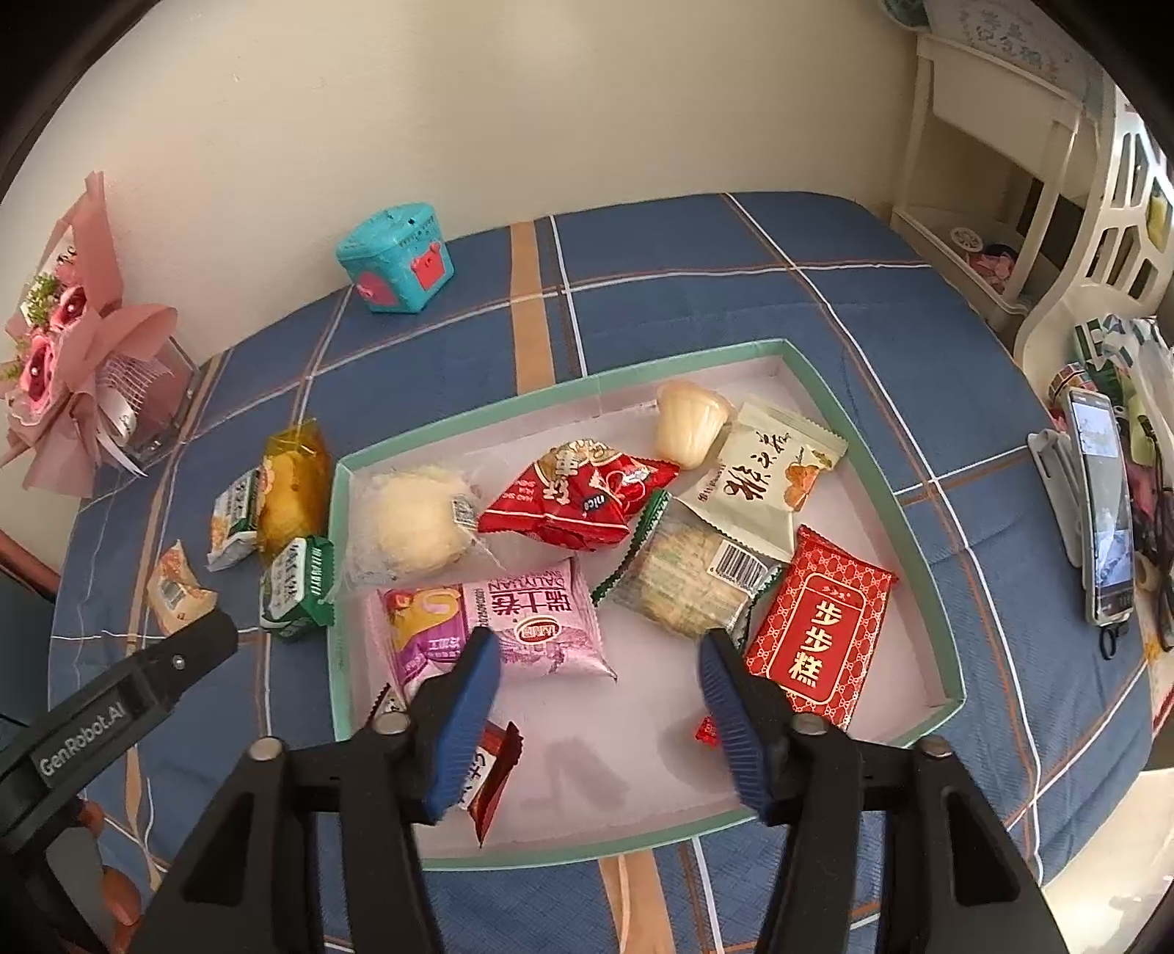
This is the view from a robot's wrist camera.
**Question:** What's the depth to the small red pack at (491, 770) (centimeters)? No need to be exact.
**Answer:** 16

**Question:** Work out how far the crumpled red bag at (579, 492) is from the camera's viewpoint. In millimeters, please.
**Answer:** 193

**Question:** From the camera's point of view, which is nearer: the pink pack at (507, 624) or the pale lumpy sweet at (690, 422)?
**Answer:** pink pack

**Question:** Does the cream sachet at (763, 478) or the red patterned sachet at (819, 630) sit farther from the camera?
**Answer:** cream sachet

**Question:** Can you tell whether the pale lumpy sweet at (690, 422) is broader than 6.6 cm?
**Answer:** no

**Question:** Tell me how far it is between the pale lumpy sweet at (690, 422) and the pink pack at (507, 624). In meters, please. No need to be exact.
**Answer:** 0.13

